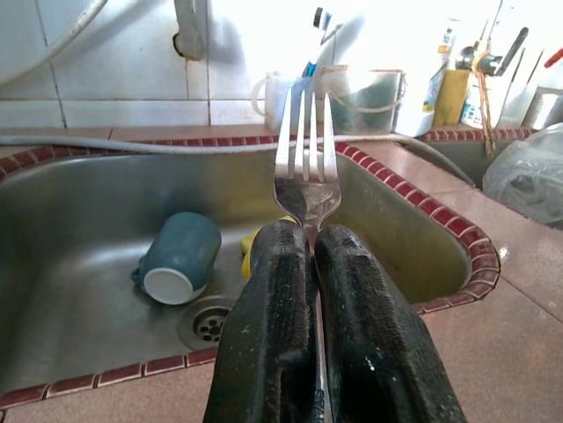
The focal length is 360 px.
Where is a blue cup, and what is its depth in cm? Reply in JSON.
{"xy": [172, 272], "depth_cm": 37.9}
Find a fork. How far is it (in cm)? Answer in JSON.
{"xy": [305, 189], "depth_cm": 12.8}
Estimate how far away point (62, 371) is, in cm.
33.0
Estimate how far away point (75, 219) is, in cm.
41.5
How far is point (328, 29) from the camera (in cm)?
43.9
